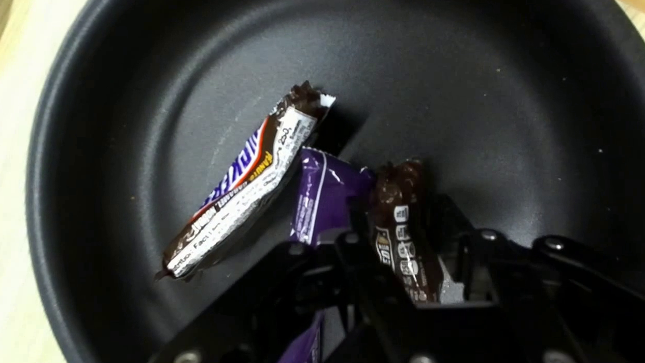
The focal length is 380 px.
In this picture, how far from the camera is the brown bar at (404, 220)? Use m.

Approximately 0.166 m.

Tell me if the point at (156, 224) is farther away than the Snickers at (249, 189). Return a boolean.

True

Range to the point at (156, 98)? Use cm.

Approximately 22.4 cm.

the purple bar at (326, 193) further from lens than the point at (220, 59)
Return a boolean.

False

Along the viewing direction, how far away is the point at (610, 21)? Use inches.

Approximately 5.2 in.

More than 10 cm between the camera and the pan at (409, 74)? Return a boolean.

True

